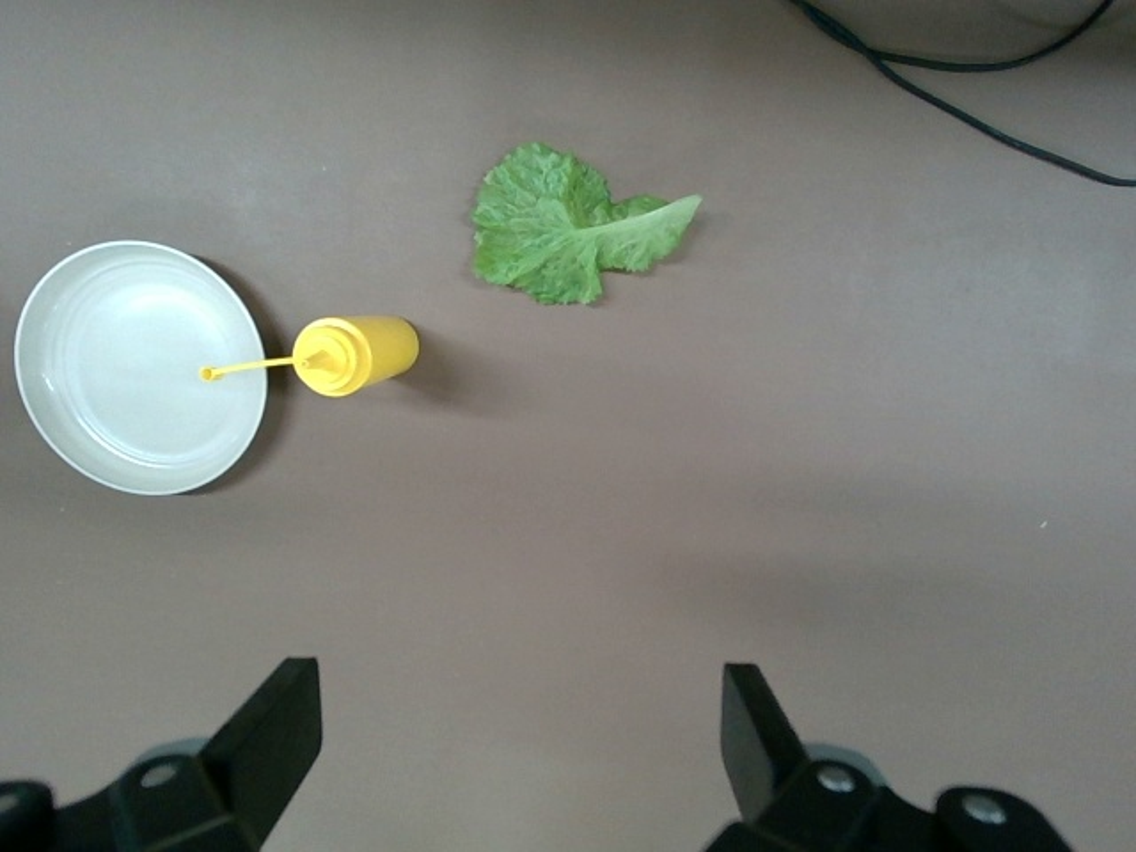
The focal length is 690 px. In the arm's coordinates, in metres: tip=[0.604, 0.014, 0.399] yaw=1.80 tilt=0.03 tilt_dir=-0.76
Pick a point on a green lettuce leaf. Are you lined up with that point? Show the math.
Green lettuce leaf: pixel (551, 231)
Going straight down, the gripper lands at: (565, 437)
Gap right in the image ≈ -0.008 m
Gap up in the image ≈ 0.160 m
Image right, in the arm's axes = (cos(yaw), sin(yaw)) = (cos(1.80), sin(1.80)) = (-0.227, 0.974)
Image up, in the arm's axes = (-sin(yaw), cos(yaw)) = (-0.974, -0.227)
Move = gap right × image right + gap up × image up = -0.008 × (-0.227, 0.974) + 0.160 × (-0.974, -0.227) = (-0.154, -0.044) m
New position = tip + move = (0.604, 0.014) + (-0.154, -0.044) = (0.450, -0.030) m
Length of the move = √((-0.154)² + (-0.044)²) = 0.160 m
Lined up (within 0.02 m)? 0.160 ≥ 0.02, so no
